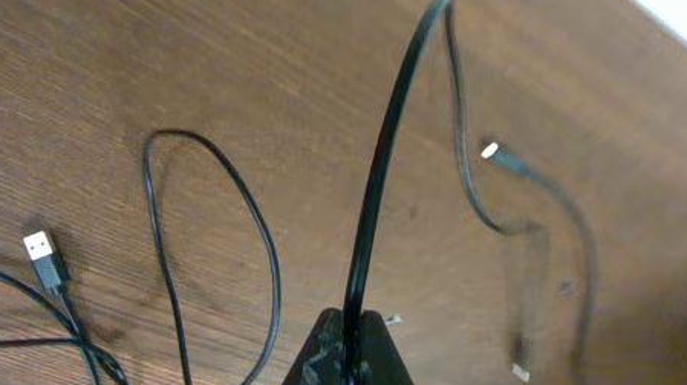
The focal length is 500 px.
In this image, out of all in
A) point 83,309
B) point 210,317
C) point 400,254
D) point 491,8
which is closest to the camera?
point 83,309

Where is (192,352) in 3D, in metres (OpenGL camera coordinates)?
(-0.088, -0.092, -0.297)

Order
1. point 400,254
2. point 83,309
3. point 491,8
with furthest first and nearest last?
point 491,8, point 400,254, point 83,309

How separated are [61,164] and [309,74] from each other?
15.7cm

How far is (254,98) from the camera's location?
0.32 m

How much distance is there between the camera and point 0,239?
0.27 m

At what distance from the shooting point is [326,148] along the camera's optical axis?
0.33m

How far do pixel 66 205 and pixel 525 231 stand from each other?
1.030ft

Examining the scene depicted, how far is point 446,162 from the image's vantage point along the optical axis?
1.193ft

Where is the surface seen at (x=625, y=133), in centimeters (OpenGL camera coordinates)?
(25.1, 5.2, -43.0)

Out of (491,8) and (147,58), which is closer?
(147,58)

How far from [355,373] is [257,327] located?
0.824ft

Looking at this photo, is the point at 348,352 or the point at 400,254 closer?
the point at 348,352

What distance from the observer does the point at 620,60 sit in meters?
0.43

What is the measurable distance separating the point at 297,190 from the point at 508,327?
192 millimetres

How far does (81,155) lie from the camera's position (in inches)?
11.11

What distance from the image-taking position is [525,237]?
385 mm

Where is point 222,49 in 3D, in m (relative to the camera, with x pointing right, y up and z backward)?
(-0.076, 0.091, -0.312)

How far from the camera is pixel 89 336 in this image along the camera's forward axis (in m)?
0.28

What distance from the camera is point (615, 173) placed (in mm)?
423

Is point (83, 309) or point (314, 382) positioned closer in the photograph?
point (314, 382)

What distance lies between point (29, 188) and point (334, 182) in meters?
0.17

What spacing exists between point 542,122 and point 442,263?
0.15 metres
